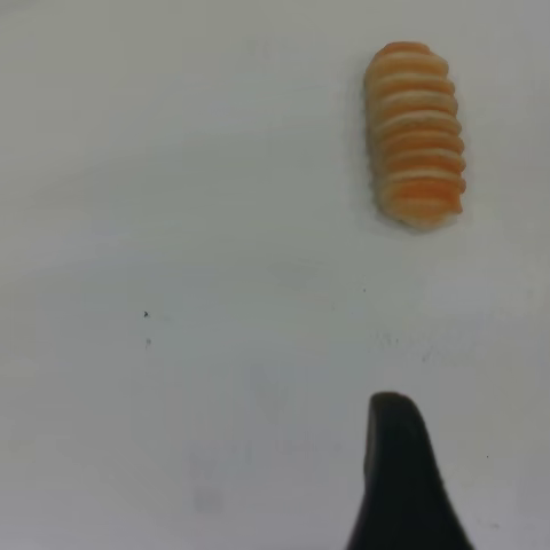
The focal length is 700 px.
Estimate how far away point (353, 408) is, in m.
0.458
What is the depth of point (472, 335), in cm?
47.2
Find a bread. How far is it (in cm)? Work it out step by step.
Pixel: (414, 142)
Opposite edges: (367, 141), (460, 128)
Apparent span = sqrt((460 - 367)**2 + (141 - 128)**2) = 94 px
Actual span ~ 6.6 cm
Depth = focal length * actual span / apparent span = 700 * 6.6 / 94 = 49.1 cm
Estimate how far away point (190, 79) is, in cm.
57.2
